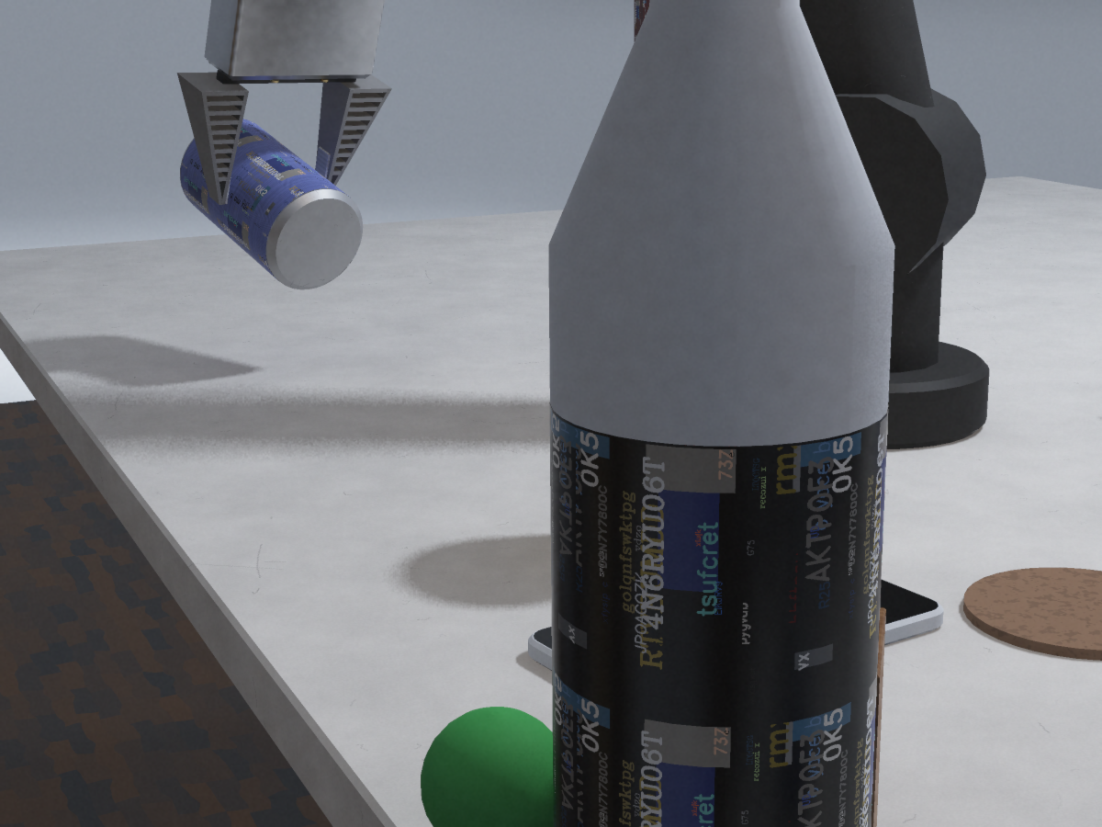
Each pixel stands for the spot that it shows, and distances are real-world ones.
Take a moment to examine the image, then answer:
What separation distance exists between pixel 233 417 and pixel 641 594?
63.4cm

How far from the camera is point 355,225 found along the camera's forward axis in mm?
1047

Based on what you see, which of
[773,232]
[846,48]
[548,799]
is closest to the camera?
[773,232]

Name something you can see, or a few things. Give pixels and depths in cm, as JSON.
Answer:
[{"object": "can", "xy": [279, 210], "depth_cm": 101.6}]

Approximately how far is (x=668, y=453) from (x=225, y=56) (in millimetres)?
705

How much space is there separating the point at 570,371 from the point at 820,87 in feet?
0.26

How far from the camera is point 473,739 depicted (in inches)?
18.77

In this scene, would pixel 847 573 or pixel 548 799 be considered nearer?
pixel 847 573

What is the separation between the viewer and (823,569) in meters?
0.37

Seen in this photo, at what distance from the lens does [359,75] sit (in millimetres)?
1050

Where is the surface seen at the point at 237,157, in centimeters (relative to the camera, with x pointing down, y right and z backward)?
(-15.6, -19.2, -105.9)

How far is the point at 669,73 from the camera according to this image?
35.7 centimetres

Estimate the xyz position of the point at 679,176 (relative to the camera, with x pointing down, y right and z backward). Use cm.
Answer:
(-4.8, 2.6, -35.2)

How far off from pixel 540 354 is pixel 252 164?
0.718 feet

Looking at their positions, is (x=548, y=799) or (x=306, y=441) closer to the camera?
(x=548, y=799)

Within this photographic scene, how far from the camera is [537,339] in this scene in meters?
1.16

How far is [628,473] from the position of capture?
364 millimetres

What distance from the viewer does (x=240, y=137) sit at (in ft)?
3.53
